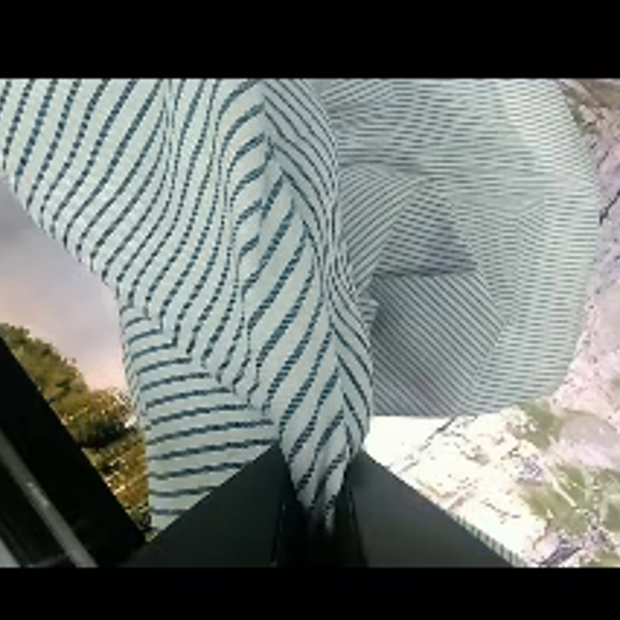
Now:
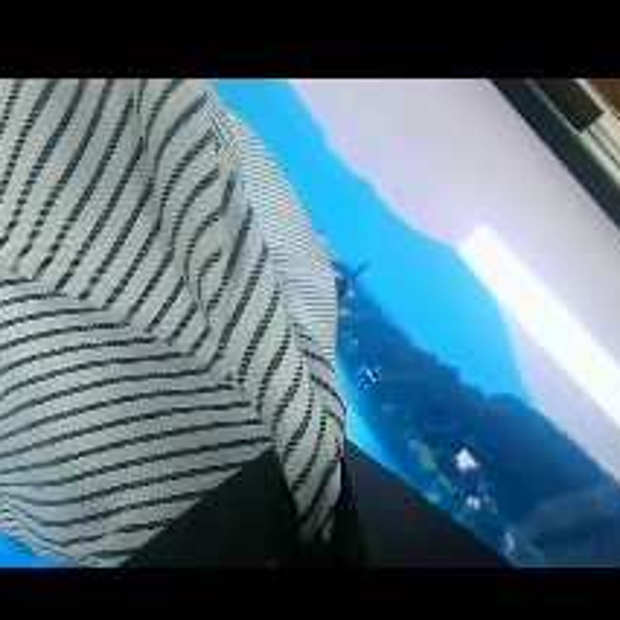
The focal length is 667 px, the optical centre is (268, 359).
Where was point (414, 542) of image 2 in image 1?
on the gripper
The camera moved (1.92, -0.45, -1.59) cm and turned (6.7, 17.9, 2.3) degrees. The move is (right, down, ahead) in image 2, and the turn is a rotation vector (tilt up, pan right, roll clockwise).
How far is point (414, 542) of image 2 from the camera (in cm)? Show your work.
Match in image 1: it moves with the camera, so can't triangulate
Depth by eye ≈ 11.0 cm
